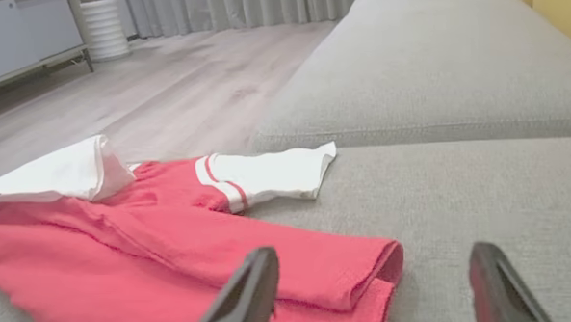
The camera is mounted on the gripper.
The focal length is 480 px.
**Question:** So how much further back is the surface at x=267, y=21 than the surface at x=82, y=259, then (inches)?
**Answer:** 143.6

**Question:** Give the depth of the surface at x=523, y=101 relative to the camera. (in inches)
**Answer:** 22.9

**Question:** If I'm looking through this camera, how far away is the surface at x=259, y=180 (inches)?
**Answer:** 15.5

